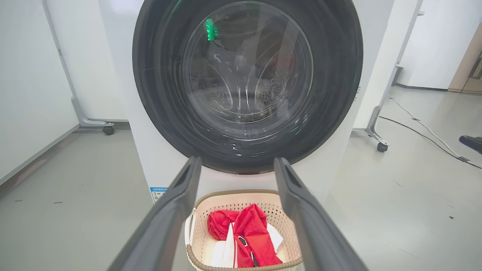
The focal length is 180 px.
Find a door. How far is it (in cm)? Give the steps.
Location: (158, 94)
Edge pixels: (137, 87), (357, 87)
Span in the image = 357 - 137 = 220 px
Real span ≈ 46.0 cm
Depth = focal length × real span / span in the image = 180 × 46.0 / 220 = 37.6 cm
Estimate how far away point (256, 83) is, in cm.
44.8
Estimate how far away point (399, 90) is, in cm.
255.6
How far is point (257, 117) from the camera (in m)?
0.48
